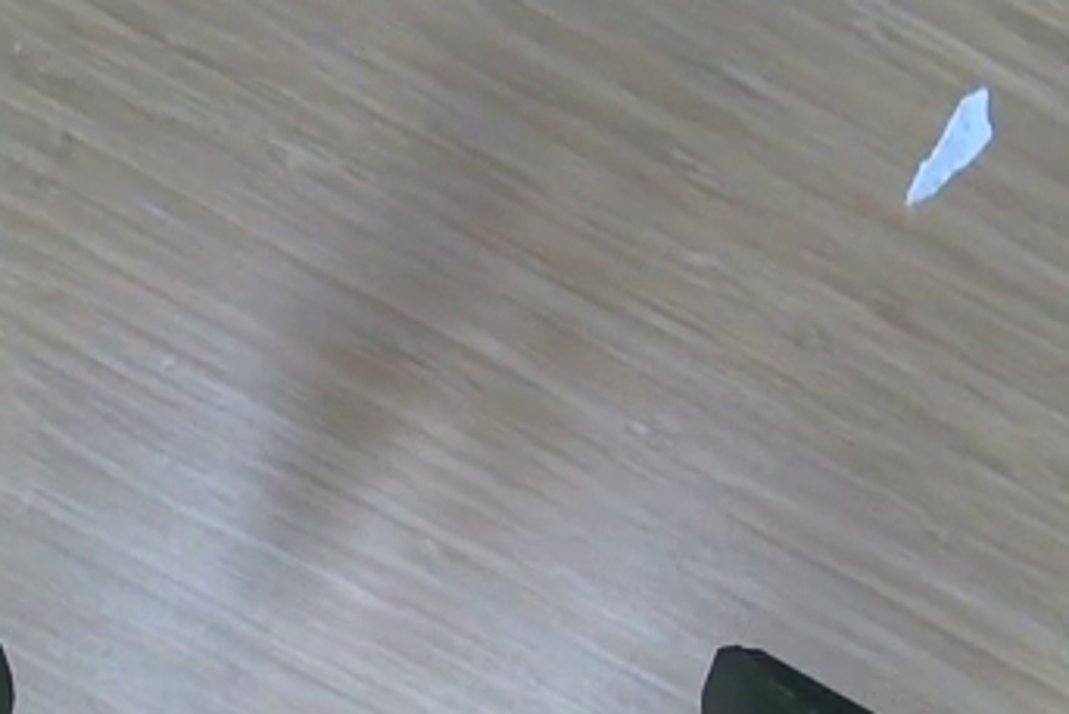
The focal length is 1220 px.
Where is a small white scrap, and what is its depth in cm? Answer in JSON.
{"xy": [952, 144], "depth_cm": 27.7}
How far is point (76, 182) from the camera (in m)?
0.289
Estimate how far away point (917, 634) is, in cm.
29.8
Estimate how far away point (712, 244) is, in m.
0.283
